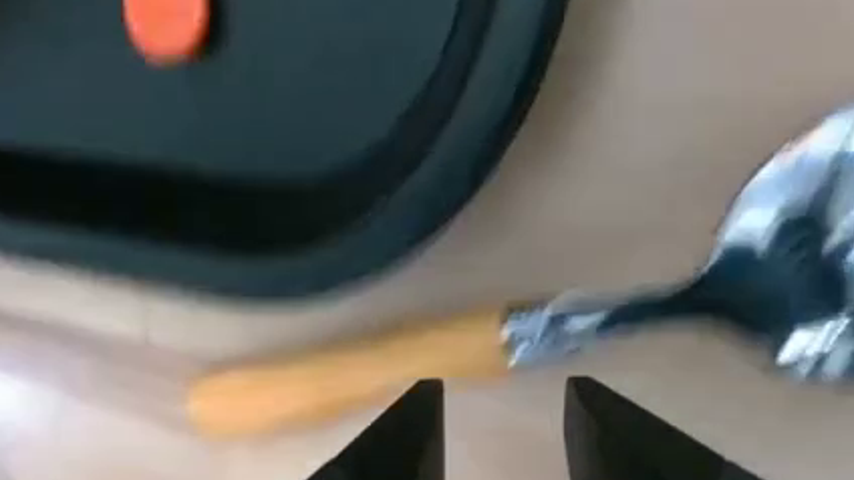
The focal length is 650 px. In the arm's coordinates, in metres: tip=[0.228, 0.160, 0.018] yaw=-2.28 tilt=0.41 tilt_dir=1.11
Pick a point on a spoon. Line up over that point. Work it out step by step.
Spoon: pixel (675, 299)
Spot straight below the gripper: (536, 345)
Gap right in the image ~ 0.023 m
Gap up in the image ~ 0.015 m
Image right, in the arm's axes = (cos(yaw), sin(yaw)) = (cos(-2.28), sin(-2.28)) = (-0.651, -0.759)
Image up, in the arm's axes = (-sin(yaw), cos(yaw)) = (0.759, -0.651)
Move = gap right * image right + gap up * image up = 0.023 * (-0.651, -0.759) + 0.015 * (0.759, -0.651) = (-0.004, -0.027) m
New position = tip + move = (0.228, 0.160) + (-0.004, -0.027) = (0.224, 0.133) m
Distance to move = sqrt((-0.004)**2 + (-0.027)**2) = 0.027 m
Lined up before moving (within 0.02 m)? 0.027 >= 0.02, so no
